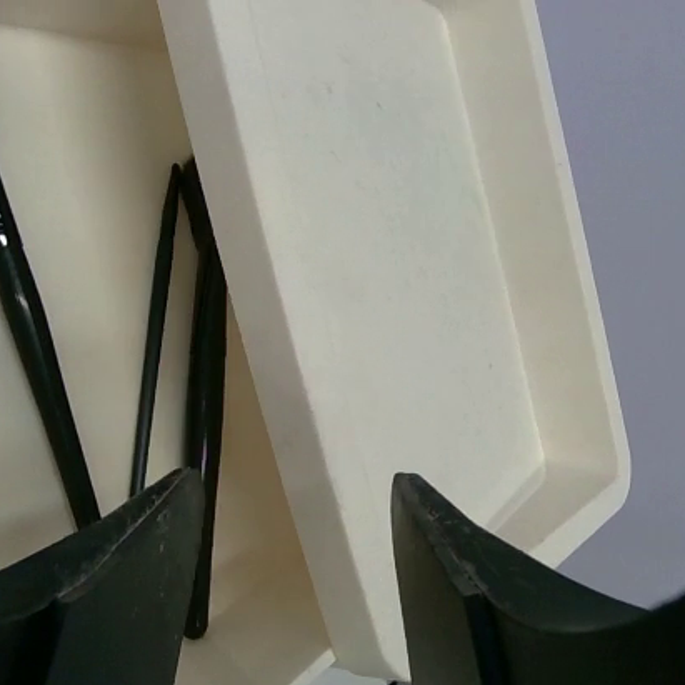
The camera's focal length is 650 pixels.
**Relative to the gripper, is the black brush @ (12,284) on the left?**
yes

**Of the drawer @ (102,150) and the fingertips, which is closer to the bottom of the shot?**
The fingertips are closer to the bottom edge than the drawer @ (102,150).

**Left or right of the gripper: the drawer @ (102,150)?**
My answer: left.

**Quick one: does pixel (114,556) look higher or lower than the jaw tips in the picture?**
In the picture, pixel (114,556) appears lower than the jaw tips.

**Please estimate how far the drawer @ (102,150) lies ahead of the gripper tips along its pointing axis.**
Roughly 15.1 cm.

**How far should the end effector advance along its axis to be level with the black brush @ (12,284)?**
The black brush @ (12,284) is 7.6 cm ahead.

